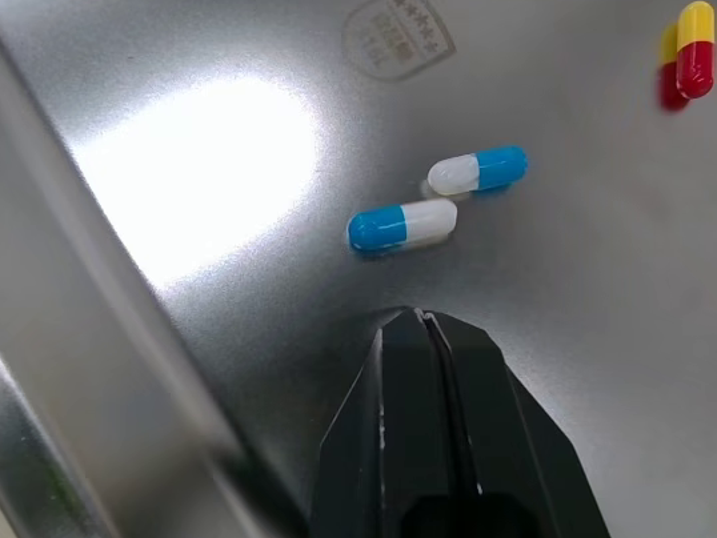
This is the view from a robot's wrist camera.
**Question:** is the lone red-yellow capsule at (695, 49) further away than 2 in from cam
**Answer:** Yes.

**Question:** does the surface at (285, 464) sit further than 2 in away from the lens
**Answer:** Yes.

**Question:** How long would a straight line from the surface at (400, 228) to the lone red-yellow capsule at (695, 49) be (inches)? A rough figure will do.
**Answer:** 3 in.

